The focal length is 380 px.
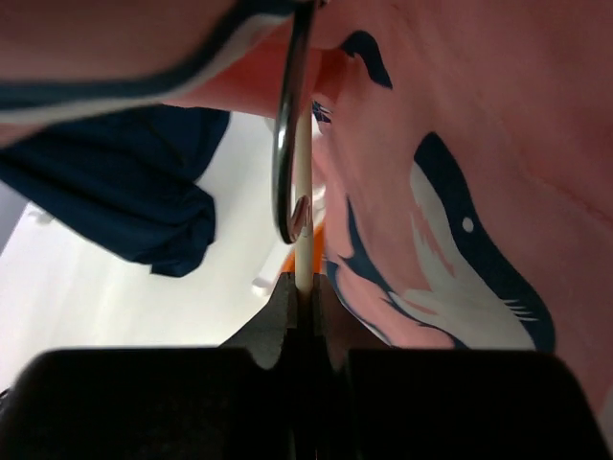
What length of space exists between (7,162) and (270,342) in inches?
16.73

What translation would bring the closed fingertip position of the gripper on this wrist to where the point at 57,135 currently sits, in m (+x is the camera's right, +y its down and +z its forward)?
(-0.275, -0.127, 0.258)

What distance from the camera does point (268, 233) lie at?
1.971 feet

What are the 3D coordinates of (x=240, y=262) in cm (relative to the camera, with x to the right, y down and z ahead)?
(-11.0, 4.4, 59.3)

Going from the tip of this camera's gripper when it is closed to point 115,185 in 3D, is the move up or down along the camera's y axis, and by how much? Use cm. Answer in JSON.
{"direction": "up", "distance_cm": 8.2}

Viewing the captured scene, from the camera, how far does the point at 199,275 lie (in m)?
0.601

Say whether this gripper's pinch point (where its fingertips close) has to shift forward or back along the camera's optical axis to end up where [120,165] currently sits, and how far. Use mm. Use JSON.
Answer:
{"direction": "forward", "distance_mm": 344}

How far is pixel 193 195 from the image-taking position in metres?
0.628

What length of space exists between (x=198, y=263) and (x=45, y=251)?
0.328 meters

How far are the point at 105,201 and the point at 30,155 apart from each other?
0.326 ft

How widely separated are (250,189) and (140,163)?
18.1cm

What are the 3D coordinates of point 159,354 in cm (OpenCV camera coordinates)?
(-1.4, 1.1, 3.4)

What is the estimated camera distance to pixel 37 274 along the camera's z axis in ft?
2.225

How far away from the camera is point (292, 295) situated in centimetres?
11.8

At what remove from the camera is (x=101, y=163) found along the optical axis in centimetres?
46.2

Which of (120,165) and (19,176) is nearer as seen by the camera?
(19,176)

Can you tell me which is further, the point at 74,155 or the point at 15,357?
the point at 15,357

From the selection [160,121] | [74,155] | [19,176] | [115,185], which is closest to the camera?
[19,176]

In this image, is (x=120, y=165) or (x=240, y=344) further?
(x=120, y=165)

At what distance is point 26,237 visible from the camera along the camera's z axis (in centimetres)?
72.0

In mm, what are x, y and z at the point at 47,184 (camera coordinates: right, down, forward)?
(-288, -54, 406)

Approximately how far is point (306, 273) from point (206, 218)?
1.705ft

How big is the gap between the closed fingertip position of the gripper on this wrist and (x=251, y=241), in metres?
0.463

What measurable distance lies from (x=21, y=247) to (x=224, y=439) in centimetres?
86.7

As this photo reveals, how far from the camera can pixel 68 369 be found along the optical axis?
3.3 centimetres

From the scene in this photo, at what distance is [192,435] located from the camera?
0.033 meters

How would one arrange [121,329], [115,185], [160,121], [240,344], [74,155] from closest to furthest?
1. [240,344]
2. [74,155]
3. [115,185]
4. [160,121]
5. [121,329]
